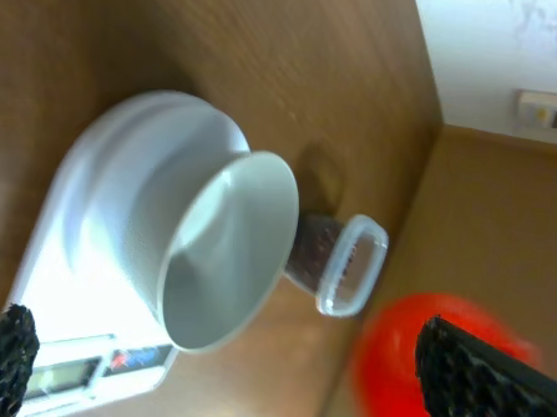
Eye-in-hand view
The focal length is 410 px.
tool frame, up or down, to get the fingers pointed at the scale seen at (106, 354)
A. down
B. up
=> A.
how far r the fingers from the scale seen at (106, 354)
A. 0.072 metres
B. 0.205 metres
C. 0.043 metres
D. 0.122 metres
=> B.
